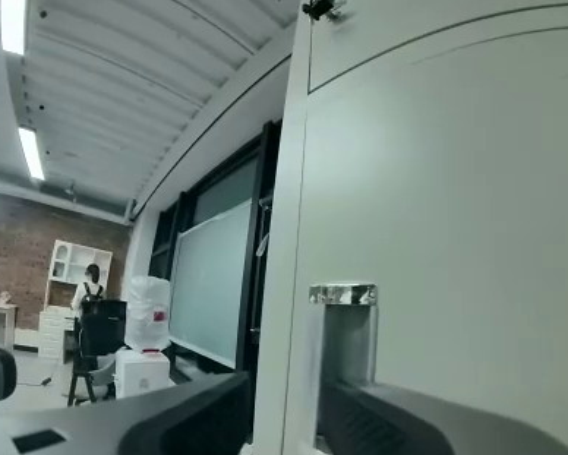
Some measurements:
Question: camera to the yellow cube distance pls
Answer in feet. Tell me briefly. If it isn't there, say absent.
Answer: absent

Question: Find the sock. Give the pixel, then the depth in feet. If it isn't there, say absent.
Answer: absent

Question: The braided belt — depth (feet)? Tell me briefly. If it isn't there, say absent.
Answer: absent

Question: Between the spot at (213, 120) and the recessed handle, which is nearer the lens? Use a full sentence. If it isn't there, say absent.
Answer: Comparing the recessed handle with the spot at (213, 120), the nearer to the camera is the recessed handle.

